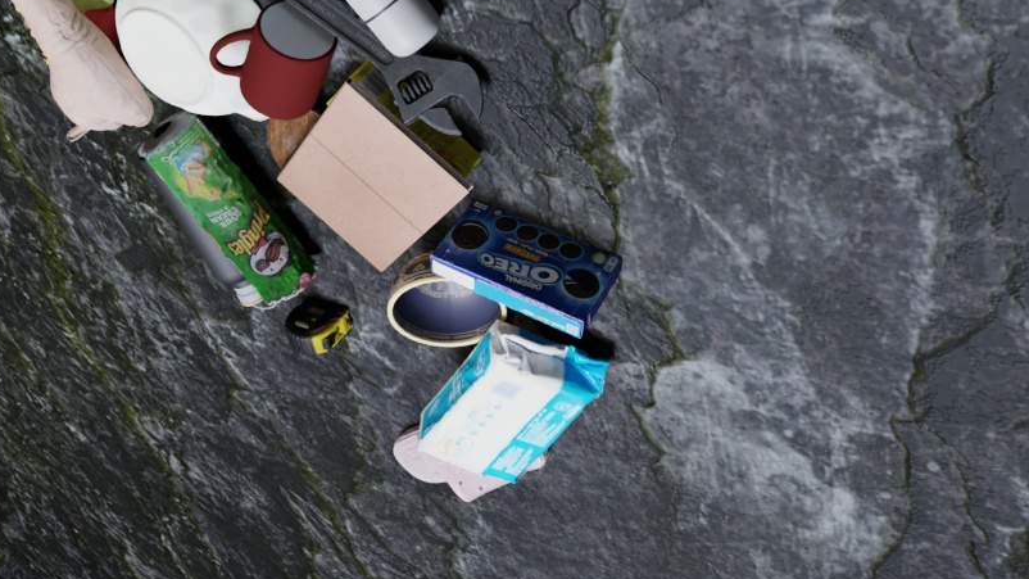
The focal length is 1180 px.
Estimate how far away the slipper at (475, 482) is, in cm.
132.0
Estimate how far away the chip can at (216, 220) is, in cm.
122.9
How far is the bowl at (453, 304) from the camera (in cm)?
112.9
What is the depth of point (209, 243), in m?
1.274
